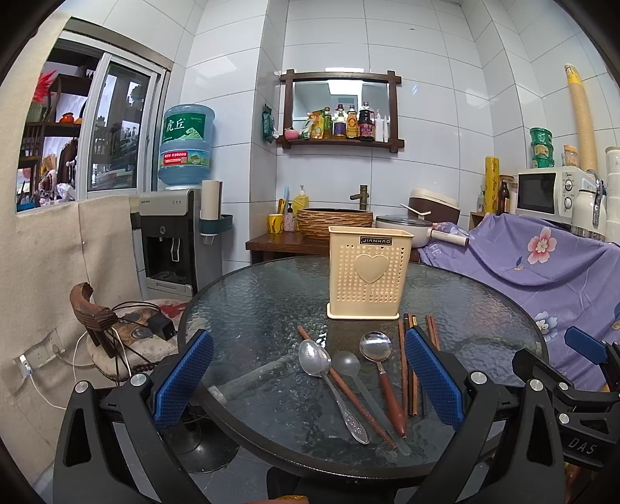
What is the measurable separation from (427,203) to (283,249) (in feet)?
2.50

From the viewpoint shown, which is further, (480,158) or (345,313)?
(480,158)

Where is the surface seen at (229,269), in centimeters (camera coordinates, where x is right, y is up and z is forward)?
(-42.5, -4.4, 120.3)

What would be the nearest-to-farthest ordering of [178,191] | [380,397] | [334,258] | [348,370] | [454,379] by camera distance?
[454,379]
[380,397]
[348,370]
[334,258]
[178,191]

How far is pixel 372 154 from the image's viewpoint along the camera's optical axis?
131.3 cm

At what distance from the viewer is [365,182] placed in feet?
4.47

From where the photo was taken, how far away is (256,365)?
0.28 metres

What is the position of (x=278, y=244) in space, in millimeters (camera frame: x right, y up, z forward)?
(-140, 76, 1066)

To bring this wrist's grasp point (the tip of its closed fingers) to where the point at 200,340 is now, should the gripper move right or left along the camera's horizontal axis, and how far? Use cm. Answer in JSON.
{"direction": "left", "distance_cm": 4.9}

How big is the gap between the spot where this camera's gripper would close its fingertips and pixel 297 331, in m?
0.25

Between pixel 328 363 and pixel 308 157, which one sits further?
pixel 308 157

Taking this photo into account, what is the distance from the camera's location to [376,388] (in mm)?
245

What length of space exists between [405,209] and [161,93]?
62.77 inches

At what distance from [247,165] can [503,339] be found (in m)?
1.16

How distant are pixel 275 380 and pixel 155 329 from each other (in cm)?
38.3

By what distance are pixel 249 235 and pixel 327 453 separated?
1.08 m

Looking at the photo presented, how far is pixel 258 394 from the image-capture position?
23.5 cm

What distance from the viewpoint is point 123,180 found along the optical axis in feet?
2.73

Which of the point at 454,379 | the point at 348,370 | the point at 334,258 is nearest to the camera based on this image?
the point at 454,379

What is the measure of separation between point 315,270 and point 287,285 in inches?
5.67

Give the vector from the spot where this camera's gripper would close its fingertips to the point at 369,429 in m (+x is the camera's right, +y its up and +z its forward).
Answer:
(0.059, -0.131, 0.055)

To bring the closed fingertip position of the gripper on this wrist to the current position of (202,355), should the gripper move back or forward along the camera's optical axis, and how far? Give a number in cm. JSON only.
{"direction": "back", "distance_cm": 3.7}

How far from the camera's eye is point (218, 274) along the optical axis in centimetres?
117.8

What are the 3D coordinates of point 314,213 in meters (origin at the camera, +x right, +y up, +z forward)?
(0.022, 0.210, 1.049)

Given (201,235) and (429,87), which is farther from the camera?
(429,87)

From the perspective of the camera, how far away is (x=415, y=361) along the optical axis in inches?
3.62

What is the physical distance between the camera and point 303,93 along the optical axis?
1272 mm
